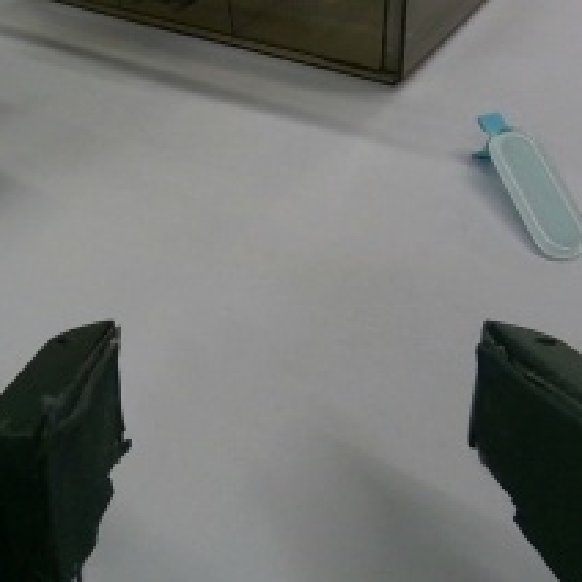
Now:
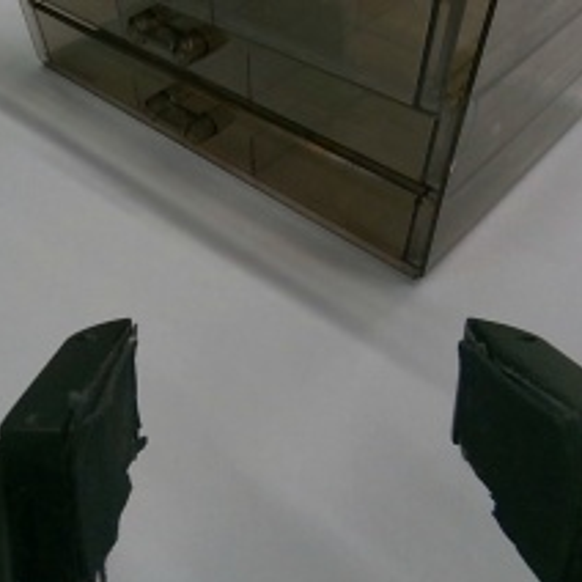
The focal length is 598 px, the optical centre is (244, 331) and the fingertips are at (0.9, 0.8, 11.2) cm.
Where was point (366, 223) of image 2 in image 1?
[341, 49]
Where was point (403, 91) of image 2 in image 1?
out of view
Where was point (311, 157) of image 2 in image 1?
[288, 8]
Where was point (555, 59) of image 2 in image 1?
out of view
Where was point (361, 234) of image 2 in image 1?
[336, 59]
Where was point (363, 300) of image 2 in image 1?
[349, 109]
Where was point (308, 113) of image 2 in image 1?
out of view
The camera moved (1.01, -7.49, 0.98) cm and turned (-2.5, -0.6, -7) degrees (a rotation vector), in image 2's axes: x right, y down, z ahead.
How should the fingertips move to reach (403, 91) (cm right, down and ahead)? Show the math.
Same point in image 1: out of view, so can't triangulate
Depth by eye ≈ 15.4 cm
Right of the camera = (x − centre x) × depth ÷ focal length = (403 − 244) × 15.4 ÷ 598 = 4.1 cm
Down from the camera = (y − centre y) × depth ÷ focal length = (91 − 331) × 15.4 ÷ 598 = -6.2 cm
From the fingertips = (right, down, depth) − fingertips = (4.1, -6.2, 15.4) − (0.9, 0.8, 11.2) = (3.2, -7.0, 4.2) cm
Would the fingertips close on that exact spot? no
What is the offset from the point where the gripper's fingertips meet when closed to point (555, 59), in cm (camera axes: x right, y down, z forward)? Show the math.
Same point in image 1: out of view, so can't triangulate
Depth by eye ≈ 18.4 cm
Right of the camera ≈ 9.7 cm
Down from the camera ≈ -8.5 cm
From the fingertips = (right, down, depth) − fingertips = (9.7, -8.5, 18.4) − (0.9, 0.8, 11.2) = (8.8, -9.3, 7.2) cm
Would the fingertips close on that exact spot? no
